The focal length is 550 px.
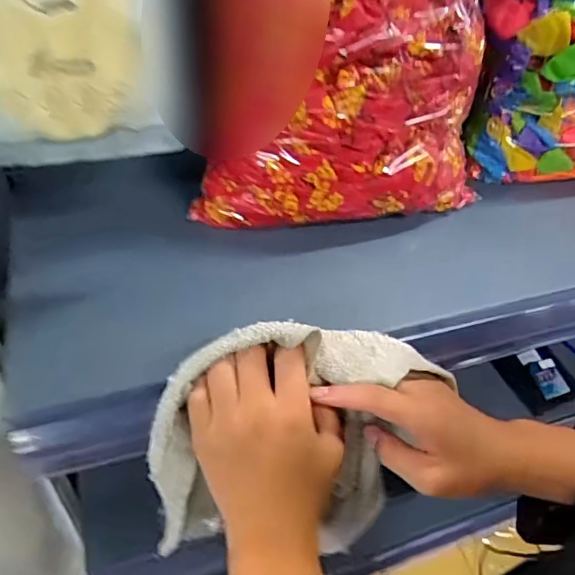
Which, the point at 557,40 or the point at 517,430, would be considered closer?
the point at 517,430

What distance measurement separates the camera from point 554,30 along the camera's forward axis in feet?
1.740

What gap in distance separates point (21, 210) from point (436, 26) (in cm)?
46.7

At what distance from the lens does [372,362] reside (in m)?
0.411

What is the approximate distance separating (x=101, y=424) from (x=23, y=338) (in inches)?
5.55

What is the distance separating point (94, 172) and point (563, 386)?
2.260 feet

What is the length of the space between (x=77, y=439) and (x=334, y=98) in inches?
12.99

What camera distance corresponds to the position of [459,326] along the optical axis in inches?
18.65

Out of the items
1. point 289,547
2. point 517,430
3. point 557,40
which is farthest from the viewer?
point 557,40

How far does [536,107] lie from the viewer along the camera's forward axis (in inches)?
23.05

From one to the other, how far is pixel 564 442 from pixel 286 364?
9.17 inches

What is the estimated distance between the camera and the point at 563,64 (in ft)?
1.805

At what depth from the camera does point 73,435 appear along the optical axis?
40.6 centimetres

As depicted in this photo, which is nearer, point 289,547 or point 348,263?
point 289,547

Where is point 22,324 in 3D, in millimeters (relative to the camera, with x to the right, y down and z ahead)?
(-231, 31, 494)

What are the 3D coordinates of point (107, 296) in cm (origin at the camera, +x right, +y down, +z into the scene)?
(-15.9, 0.8, 49.6)

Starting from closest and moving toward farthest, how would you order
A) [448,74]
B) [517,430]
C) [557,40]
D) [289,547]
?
[289,547] < [517,430] < [448,74] < [557,40]

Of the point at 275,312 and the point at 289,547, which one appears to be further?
the point at 275,312

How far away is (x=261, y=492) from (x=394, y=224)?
0.302 meters

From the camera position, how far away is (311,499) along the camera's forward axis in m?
0.373

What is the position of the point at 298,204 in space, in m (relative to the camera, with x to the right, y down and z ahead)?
(0.010, -0.077, 0.507)

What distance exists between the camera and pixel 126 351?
515mm

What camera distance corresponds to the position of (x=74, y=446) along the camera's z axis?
16.05 inches
